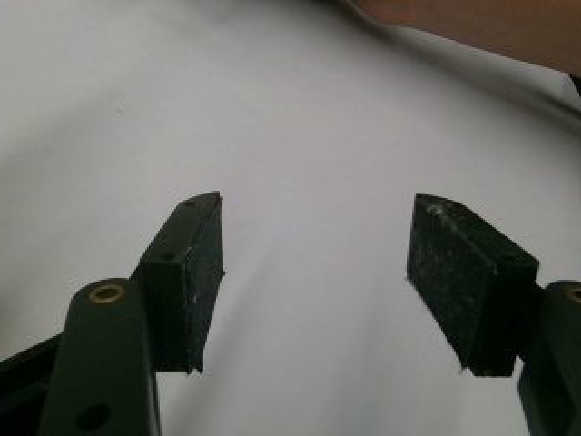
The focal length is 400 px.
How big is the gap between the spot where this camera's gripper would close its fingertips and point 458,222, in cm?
4.0

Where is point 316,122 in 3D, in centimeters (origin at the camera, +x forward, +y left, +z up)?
(23.8, -1.6, 5.7)

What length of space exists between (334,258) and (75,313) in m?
0.144

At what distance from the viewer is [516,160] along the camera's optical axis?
0.918 ft

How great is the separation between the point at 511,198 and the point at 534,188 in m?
0.028

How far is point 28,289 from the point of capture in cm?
14.6

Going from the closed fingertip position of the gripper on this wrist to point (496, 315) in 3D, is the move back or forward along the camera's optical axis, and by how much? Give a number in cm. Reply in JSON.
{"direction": "back", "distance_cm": 3.8}

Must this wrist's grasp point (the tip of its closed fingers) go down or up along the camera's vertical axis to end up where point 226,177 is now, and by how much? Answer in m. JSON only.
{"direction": "up", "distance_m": 0.023}

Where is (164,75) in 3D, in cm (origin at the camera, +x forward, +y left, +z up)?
(21.8, 7.1, 8.0)

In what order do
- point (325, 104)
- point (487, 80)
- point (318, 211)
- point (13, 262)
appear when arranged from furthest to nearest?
point (487, 80)
point (325, 104)
point (318, 211)
point (13, 262)

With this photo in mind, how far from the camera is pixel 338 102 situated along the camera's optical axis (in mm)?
252

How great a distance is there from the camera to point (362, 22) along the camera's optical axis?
304 millimetres

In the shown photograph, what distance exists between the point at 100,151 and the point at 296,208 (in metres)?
0.099

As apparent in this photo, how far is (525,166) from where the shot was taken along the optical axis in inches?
11.02

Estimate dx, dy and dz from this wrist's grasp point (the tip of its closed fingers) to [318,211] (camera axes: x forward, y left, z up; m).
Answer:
(0.095, -0.008, 0.005)

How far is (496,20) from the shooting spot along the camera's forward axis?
0.842 ft

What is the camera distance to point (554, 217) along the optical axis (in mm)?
264

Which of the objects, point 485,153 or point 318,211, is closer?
point 318,211

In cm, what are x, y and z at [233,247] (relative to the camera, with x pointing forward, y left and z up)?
(18.2, 2.7, -1.4)

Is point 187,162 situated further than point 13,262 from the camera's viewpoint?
Yes

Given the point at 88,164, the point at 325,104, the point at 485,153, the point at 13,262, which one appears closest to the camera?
the point at 13,262

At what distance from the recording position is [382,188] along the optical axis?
22.9 cm

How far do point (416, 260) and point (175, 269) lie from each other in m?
0.060

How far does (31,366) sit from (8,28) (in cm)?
21.3

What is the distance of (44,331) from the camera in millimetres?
141

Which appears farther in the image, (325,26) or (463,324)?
(325,26)

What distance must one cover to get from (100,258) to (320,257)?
3.90 inches
